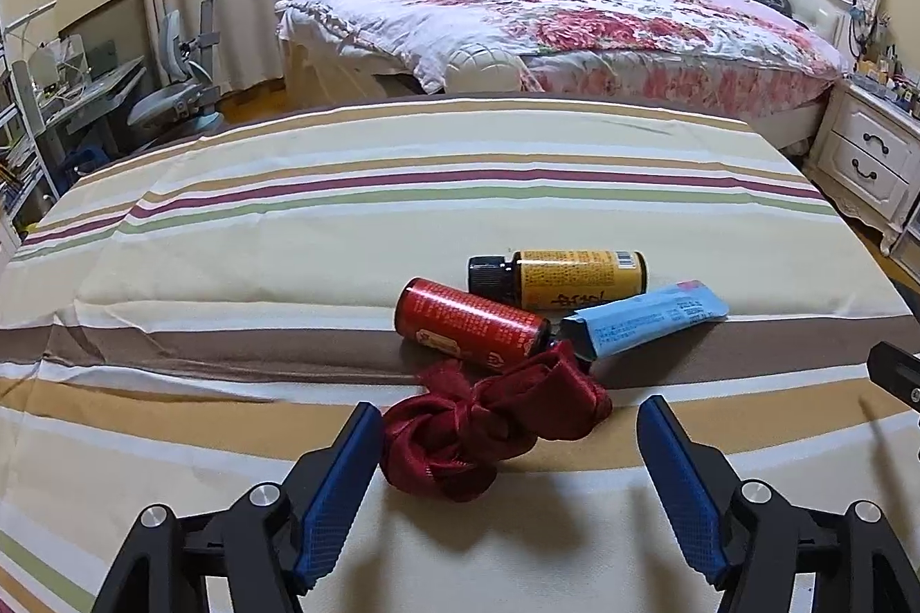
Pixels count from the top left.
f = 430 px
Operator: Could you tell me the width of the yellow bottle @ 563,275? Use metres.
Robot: 0.023 m.
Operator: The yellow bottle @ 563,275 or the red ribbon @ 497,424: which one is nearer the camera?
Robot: The red ribbon.
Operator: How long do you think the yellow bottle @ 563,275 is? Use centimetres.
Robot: 7.1 cm.
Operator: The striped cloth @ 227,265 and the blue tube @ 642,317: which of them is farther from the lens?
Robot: The striped cloth.
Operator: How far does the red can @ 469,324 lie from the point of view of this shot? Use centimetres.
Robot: 14.5 cm.
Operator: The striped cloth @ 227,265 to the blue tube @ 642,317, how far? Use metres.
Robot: 0.205 m.
